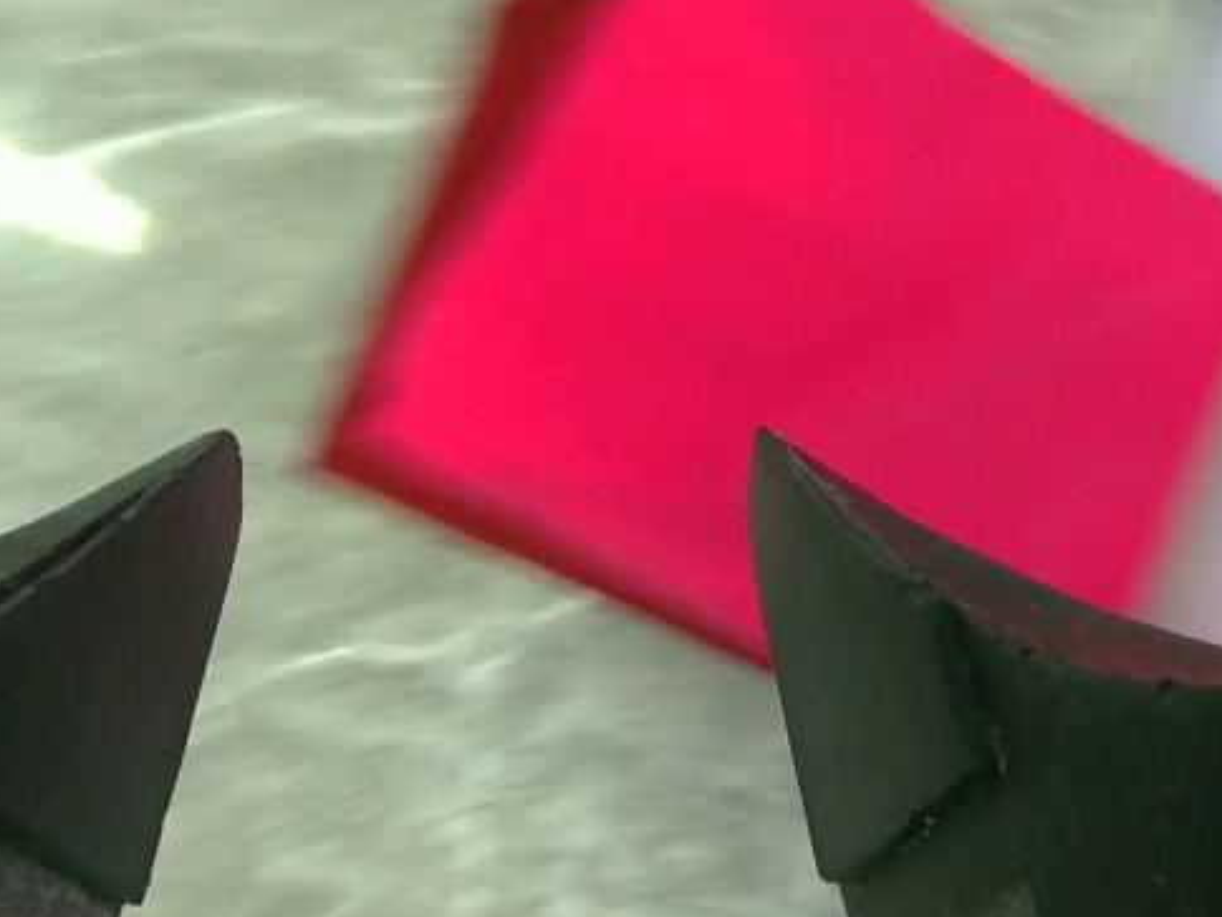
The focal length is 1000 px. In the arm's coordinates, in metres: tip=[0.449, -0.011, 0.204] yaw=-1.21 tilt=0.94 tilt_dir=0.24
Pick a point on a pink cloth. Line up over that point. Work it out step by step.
Pink cloth: pixel (783, 208)
Going straight down, the gripper lands at: (432, 423)
Gap right in the image: about 0.111 m
Gap up in the image: about 0.067 m
Image right, in the arm's axes = (cos(yaw), sin(yaw)) = (cos(-1.21), sin(-1.21)) = (0.353, -0.936)
Image up, in the arm's axes = (-sin(yaw), cos(yaw)) = (0.936, 0.353)
Move = gap right * image right + gap up * image up = 0.111 * (0.353, -0.936) + 0.067 * (0.936, 0.353) = (0.102, -0.080) m
Target = tip + move = (0.449, -0.011) + (0.102, -0.080) = (0.551, -0.091) m
Length of the move = sqrt(0.102^2 + (-0.080)^2) = 0.130 m
Already lined up (within 0.02 m)? 0.130 >= 0.02, so no
